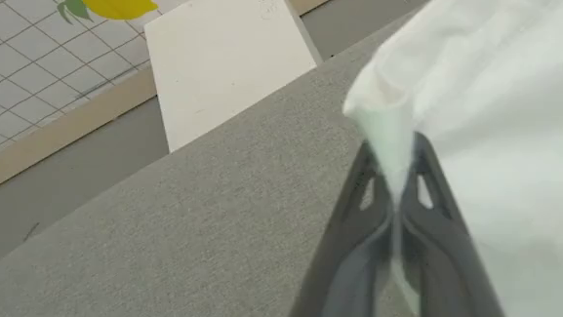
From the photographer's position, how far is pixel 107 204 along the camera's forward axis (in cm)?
36.3

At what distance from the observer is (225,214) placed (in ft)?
1.009

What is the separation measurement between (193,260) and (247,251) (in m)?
0.036

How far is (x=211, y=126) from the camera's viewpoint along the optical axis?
0.658 metres

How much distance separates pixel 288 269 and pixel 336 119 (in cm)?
9.6

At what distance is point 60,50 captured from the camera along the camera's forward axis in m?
0.808

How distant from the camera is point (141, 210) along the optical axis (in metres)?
0.344

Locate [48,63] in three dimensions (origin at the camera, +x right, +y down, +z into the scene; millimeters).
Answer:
(-365, -153, 824)

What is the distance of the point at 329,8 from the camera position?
34.42 inches

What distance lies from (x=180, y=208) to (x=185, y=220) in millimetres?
12

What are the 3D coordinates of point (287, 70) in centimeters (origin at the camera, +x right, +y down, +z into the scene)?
(0.7, -11.7, 63.6)

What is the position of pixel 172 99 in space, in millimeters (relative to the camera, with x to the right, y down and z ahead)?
(-152, -85, 712)

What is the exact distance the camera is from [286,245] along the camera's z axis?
276 millimetres

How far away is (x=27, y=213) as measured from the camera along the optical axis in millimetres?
968

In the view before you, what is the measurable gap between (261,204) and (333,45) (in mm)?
588

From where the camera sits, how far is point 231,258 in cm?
29.0

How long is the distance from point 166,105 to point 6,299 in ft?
1.261
